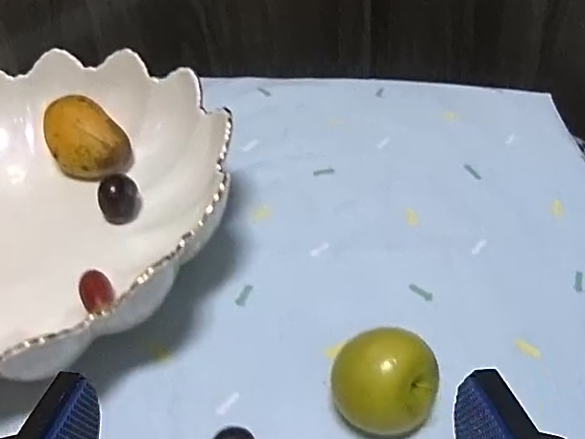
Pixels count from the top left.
Placing a thin print of this photo face down on a lightbox and looking down through the paper, which side would the apple appear on: right or left?
Answer: left
With 12 o'clock as straight ahead, which is closer to the direction of the apple for a viewer at the camera looking where it looks: 9 o'clock or 3 o'clock?
Answer: 3 o'clock
